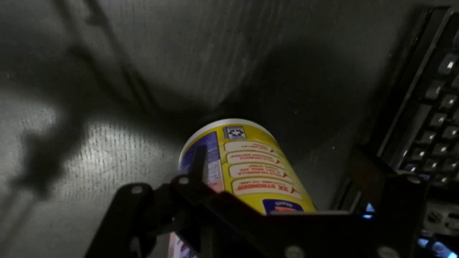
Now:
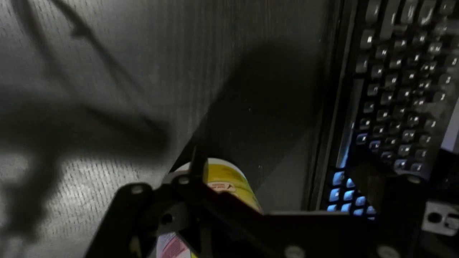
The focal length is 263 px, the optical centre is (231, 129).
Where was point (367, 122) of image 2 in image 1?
[421, 153]
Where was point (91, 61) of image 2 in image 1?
[145, 24]
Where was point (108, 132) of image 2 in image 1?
[145, 104]
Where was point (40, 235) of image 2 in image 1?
[52, 194]
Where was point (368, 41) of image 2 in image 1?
[449, 66]
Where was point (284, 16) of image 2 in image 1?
[359, 19]
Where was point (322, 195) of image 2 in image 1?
hidden
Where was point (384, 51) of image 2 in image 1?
out of view
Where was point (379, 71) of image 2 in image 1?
[451, 101]
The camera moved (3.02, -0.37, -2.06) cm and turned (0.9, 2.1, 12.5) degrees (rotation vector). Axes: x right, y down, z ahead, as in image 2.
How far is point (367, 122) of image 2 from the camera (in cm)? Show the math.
Match in image 1: (421, 153)
Lens distortion: small
Without the rotation = (421, 153) rotated by (-0.9, -2.1, -12.5) degrees = (408, 117)
Shift in x = 408 - 367 = 41 px
Pixels from centre = 408 - 231 = 177 px
Depth = (focal length × move right - pixels from centre × move ahead) / shift = (263 × 3.02 - 177 × (-2.06)) / 41 = (794.26 - (-364.62)) / 41 = 1158.88 / 41 = 28.3 cm
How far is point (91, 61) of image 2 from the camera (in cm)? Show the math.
Match in image 1: (145, 24)
Lens distortion: small
Without the rotation = (145, 24) rotated by (-0.9, -2.1, -12.5) degrees = (114, 50)
Shift in x = 114 - 91 = 23 px
Pixels from centre = 114 - 231 = -117 px
Depth = (focal length × move right - pixels from centre × move ahead) / shift = (263 × 3.02 - (-117) × (-2.06)) / 23 = (794.26 - 241.02) / 23 = 553.24 / 23 = 24.1 cm
